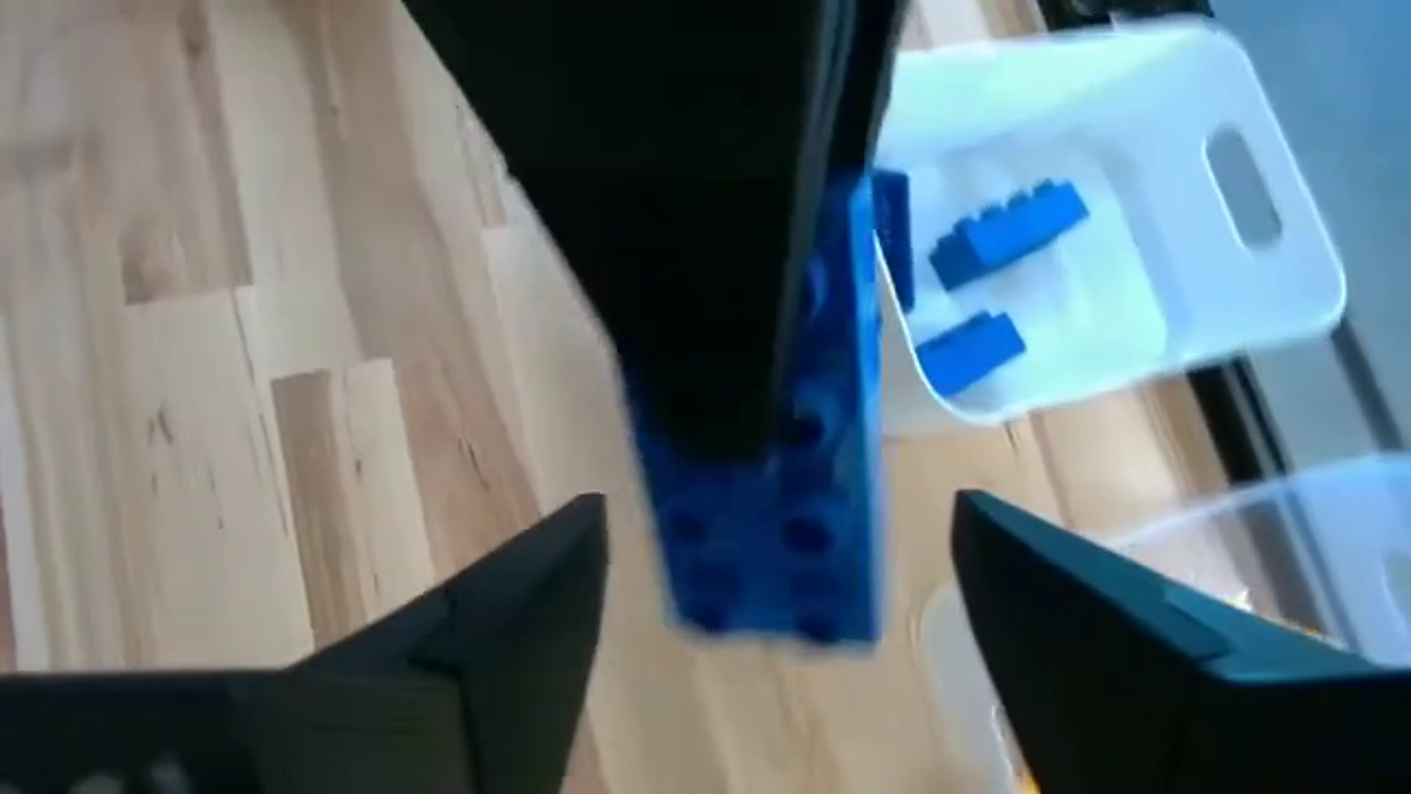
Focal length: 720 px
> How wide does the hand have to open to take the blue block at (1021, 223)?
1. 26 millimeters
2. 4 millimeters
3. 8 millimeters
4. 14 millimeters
1.
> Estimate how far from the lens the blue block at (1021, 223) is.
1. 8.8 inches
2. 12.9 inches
2.
